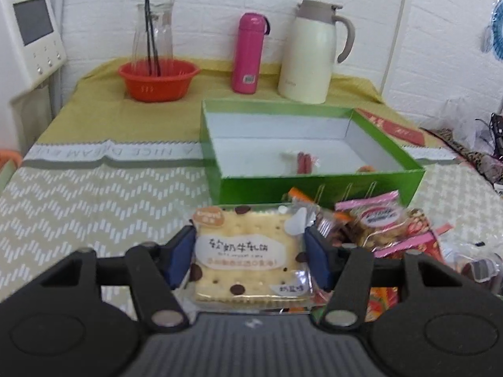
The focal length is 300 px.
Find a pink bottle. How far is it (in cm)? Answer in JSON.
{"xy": [254, 26], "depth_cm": 64.5}
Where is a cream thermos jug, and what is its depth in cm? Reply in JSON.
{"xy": [311, 42], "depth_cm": 66.0}
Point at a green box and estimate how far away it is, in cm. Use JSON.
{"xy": [256, 141], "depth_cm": 49.9}
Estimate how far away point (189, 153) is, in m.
0.437
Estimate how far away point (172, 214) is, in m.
0.322
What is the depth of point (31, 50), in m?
0.436
